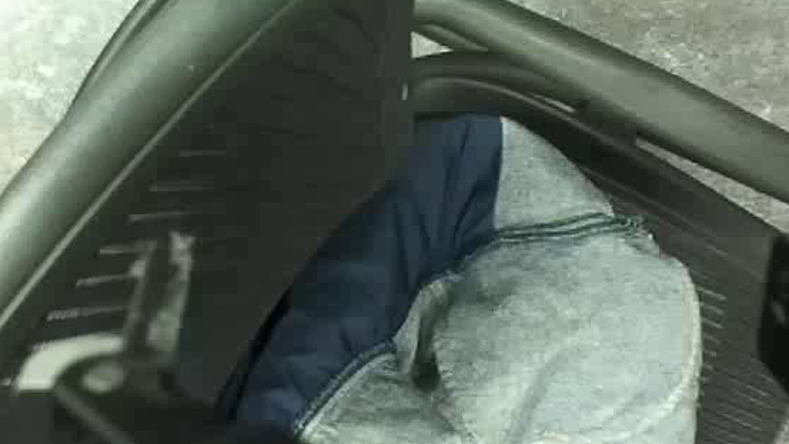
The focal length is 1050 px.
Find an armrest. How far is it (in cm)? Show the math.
Position in the image: (679, 117)
Edges: (655, 144), (686, 81)
Apparent span = sqrt((686 - 655)**2 + (144 - 81)**2) = 70 px
True span ~ 3.6 cm
Depth = focal length * true span / apparent span = 1050 * 3.6 / 70 = 54.0 cm
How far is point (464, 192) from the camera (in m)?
0.689
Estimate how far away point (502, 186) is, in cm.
68.8
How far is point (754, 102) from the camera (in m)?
1.269
